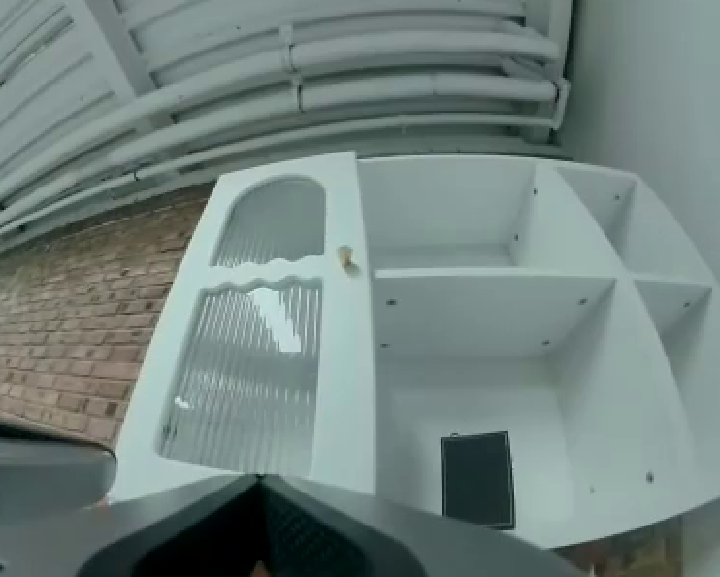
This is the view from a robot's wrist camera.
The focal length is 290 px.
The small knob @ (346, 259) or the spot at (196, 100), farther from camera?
the spot at (196, 100)
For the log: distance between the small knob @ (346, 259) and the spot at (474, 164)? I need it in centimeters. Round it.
41 cm
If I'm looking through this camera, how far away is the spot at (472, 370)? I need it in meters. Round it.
0.57 m
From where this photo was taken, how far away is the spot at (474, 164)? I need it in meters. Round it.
0.62 m
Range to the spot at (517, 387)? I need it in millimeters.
546 mm
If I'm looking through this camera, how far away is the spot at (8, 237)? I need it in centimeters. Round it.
131 cm
